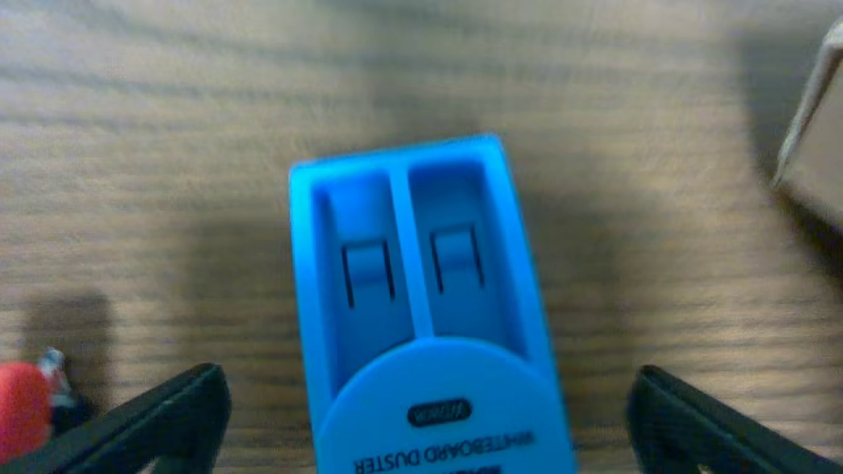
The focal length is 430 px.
<question>sideways offset the blue package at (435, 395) vs gripper
No need to be exact.</question>
<answer>right by 3 millimetres</answer>
